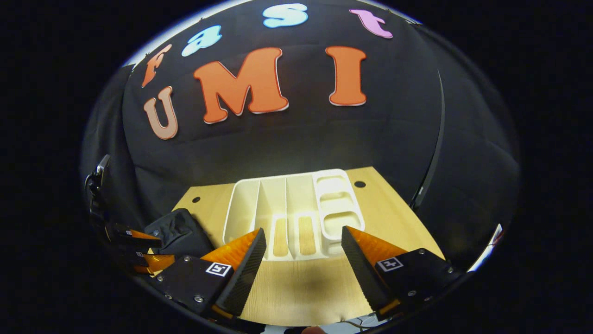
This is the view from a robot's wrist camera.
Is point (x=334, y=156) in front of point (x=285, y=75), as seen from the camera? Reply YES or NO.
NO

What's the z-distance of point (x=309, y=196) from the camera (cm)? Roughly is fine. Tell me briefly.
43 centimetres or so.

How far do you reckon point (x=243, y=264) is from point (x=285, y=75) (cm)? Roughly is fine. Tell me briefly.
roughly 48 centimetres

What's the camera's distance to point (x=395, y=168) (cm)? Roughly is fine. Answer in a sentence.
Point (x=395, y=168) sits about 59 centimetres away.

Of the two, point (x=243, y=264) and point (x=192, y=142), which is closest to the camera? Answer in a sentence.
Point (x=243, y=264) is nearer the lens.

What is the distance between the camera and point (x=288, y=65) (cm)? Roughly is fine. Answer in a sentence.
It's about 33 centimetres away.

